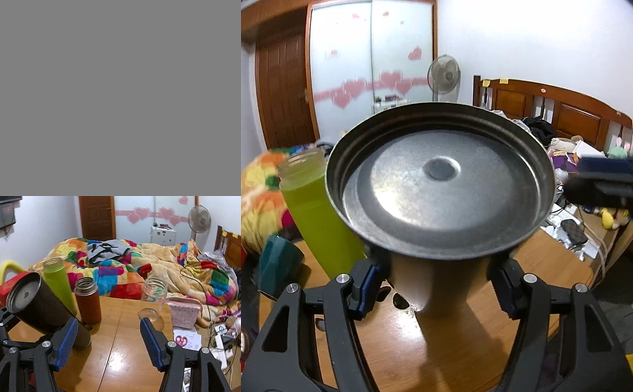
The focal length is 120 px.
The distance between the camera and the colourful quilt seen at 150,269 comes out to 67.4 centimeters.
In this image, the depth of the pink box seen at 186,314 is roughly 49.2 centimeters.
From the wooden table seen at 126,360 to the colourful quilt seen at 150,269 it is 53.5 centimeters.
